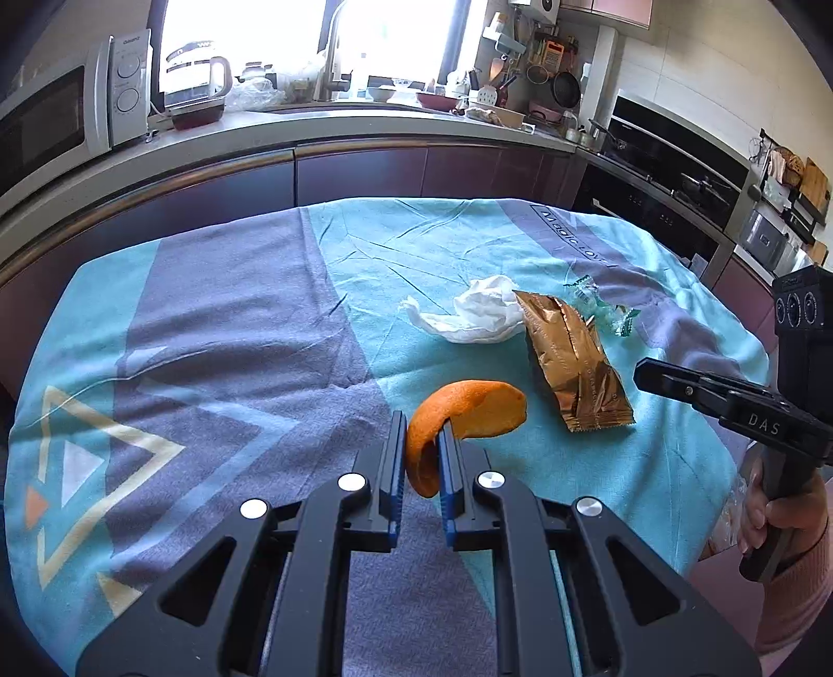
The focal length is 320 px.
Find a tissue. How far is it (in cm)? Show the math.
Position in the image: (487, 311)
Edge pixels: (418, 328), (518, 303)
Size in the image = √((518 − 418)² + (328 − 303)²) = 103 px
Physical size ≈ 6.7 cm
Distance from the camera = focal length × physical size / size in the image = 320 × 6.7 / 103 = 20.8 cm
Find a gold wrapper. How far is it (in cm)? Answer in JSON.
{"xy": [588, 391], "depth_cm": 17.1}
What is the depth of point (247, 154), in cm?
41.0
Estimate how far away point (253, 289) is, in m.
0.221
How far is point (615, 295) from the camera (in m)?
0.316
